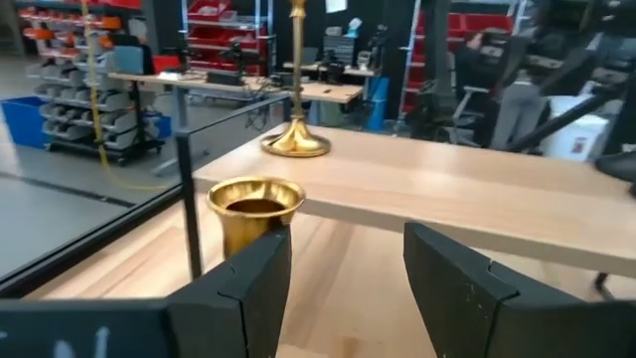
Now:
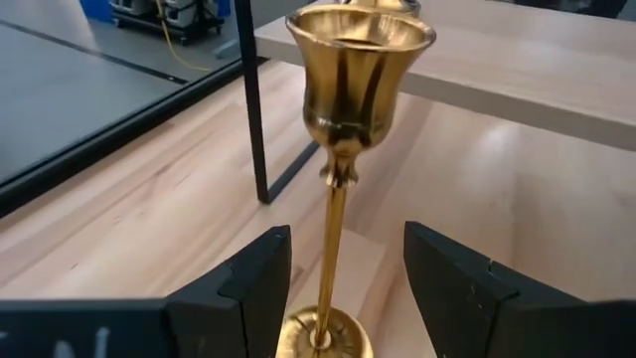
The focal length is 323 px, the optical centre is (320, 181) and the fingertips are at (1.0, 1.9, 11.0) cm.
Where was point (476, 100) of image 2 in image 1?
[388, 222]
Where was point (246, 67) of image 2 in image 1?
[185, 195]
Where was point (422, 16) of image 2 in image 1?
[335, 151]
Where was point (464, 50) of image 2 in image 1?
[372, 180]
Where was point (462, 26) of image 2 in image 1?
[370, 160]
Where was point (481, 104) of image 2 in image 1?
[392, 225]
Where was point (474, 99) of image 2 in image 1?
[386, 222]
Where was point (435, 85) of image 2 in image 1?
[352, 211]
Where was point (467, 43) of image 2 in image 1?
[374, 174]
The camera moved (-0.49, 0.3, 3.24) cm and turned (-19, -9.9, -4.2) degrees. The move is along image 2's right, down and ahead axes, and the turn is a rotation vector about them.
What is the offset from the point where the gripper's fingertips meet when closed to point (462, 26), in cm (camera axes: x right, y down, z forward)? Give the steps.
Match in image 1: (370, 160)
Lens distortion: small, but the parallax is too slight for a reliable depth
Depth: about 21.6 cm
Right of the camera: about 9.6 cm
Down from the camera: about -10.5 cm
Offset = (right, down, depth) - fingertips = (9.6, -10.5, 21.6) - (1.0, 1.9, 11.0) = (8.6, -12.4, 10.6) cm
Between the fingers? no
